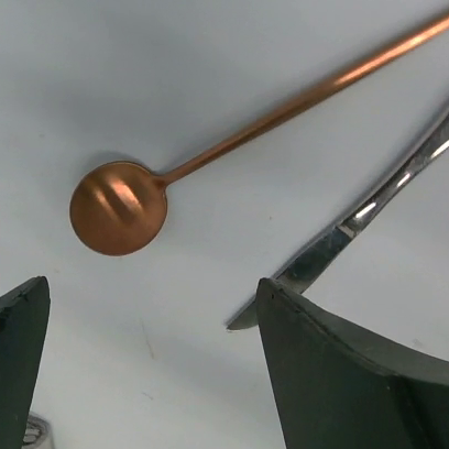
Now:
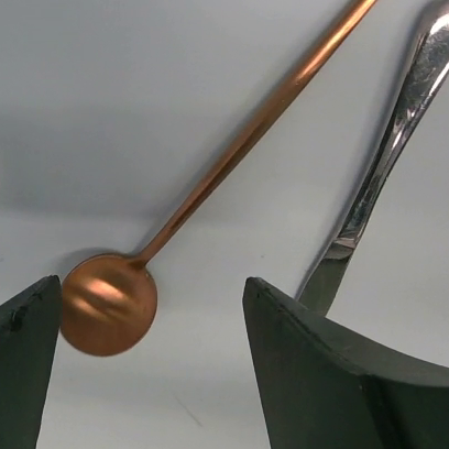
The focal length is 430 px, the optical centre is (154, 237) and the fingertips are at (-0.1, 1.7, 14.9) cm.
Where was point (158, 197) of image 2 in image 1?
[196, 131]
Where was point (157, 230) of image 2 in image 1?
[187, 159]
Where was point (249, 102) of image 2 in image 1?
[305, 78]
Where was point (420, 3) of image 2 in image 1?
out of view
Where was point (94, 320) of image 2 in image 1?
[103, 215]
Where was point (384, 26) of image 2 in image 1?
out of view
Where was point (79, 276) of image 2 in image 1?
[106, 173]
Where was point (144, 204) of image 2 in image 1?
[180, 134]
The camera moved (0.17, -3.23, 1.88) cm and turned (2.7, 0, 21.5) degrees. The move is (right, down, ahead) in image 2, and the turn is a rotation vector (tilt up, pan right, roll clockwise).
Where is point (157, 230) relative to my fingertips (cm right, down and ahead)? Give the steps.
Same point in image 1: (187, 159)
Lens distortion: small
Without the rotation = (187, 159) rotated by (-2.7, 0, -21.5) degrees = (160, 173)
Shift in y = 173 - 230 = -57 px
Pixels from centre = 173 - 237 = -64 px
Depth = (focal length · move down - pixels from centre · move ahead) / shift = (430 · (-3.23) - (-64) · 1.88) / (-57) = (-1388.9 - (-120.32)) / (-57) = -1268.58 / (-57) = 22.3 cm
Right of the camera = (x - centre x) · depth / focal length = (157 - 154) · 22.3 / 430 = 0.2 cm
Down from the camera = (y - centre y) · depth / focal length = (230 - 237) · 22.3 / 430 = -0.4 cm
From the fingertips = (right, down, depth) - fingertips = (0.2, -0.4, 22.3) - (-0.1, 1.7, 14.9) = (0.3, -2.1, 7.4) cm
Between the fingers? no
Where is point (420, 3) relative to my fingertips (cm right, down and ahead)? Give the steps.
Same point in image 1: out of view, so can't triangulate
Depth by eye ≈ 16.6 cm
Right of the camera ≈ 10.5 cm
Down from the camera ≈ -9.2 cm
From the fingertips = (right, down, depth) - fingertips = (10.5, -9.2, 16.6) - (-0.1, 1.7, 14.9) = (10.6, -10.9, 1.7) cm
Between the fingers? no
